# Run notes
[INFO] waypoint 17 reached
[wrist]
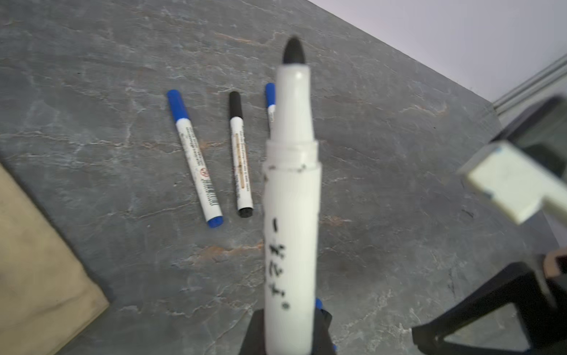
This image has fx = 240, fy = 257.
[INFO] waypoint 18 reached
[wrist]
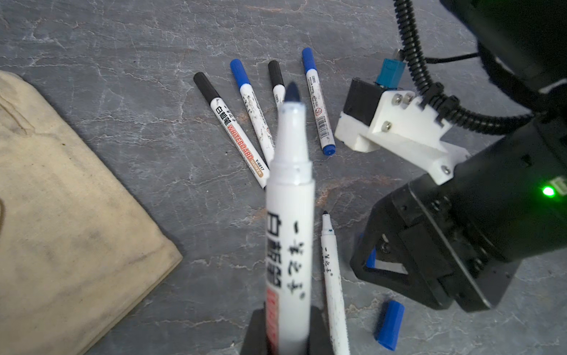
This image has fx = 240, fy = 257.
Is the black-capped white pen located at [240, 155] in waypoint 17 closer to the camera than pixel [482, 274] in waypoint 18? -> no
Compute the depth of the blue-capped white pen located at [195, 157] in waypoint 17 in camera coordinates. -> 22.4 cm
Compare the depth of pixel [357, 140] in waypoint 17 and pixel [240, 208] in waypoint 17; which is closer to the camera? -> pixel [240, 208] in waypoint 17
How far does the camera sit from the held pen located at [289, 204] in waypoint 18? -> 6.4 cm
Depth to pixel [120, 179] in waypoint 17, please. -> 20.3 cm
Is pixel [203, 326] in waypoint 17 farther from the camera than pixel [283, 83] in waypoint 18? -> no
